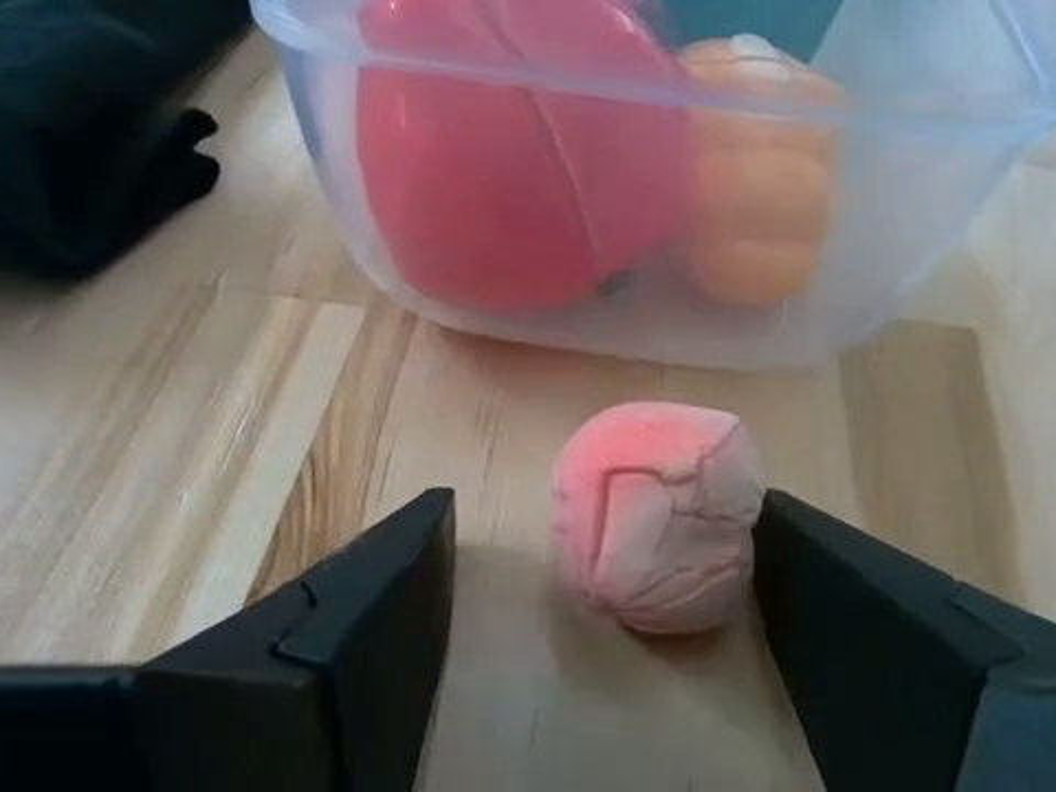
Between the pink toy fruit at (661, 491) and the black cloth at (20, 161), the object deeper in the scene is the black cloth.
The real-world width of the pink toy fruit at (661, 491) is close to 27 millimetres.
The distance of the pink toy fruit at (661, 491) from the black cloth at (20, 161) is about 128 millimetres.
